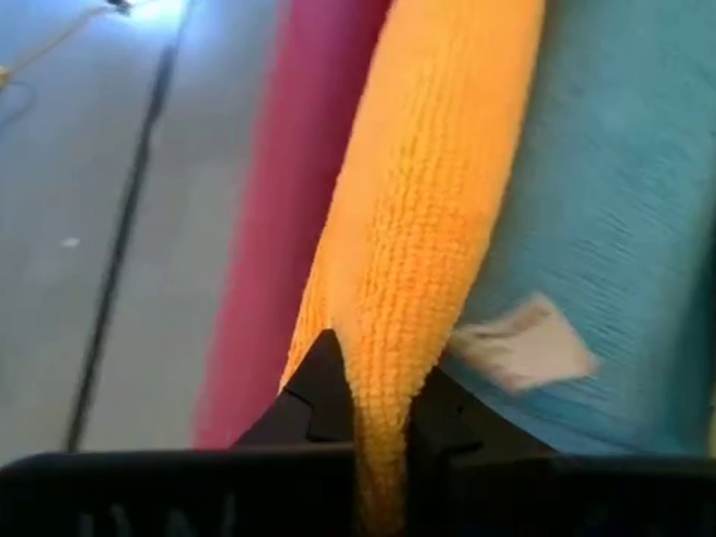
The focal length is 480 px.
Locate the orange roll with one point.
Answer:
(427, 224)

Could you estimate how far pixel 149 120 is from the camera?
1524mm

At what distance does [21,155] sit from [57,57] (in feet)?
1.401

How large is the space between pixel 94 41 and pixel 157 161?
2.401ft

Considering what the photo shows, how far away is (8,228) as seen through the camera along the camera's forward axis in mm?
1706

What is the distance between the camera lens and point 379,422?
77 millimetres

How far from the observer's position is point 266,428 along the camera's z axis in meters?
0.062

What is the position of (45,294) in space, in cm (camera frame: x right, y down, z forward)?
(-103.4, 8.6, 152.2)

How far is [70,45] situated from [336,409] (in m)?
2.290

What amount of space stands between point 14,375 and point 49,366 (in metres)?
0.186

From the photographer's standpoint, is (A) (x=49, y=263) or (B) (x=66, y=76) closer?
(A) (x=49, y=263)

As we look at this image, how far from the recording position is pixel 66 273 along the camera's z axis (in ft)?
4.931

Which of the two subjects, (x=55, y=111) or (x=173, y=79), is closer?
(x=173, y=79)

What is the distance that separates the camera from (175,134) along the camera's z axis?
145.3 cm

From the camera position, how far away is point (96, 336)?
4.520ft

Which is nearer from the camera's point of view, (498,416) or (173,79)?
(498,416)

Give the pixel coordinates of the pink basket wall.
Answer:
(285, 196)

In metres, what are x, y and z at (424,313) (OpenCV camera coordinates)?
(0.011, 0.008, 0.084)

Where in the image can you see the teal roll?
(621, 196)

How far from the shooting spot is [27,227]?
5.439 feet
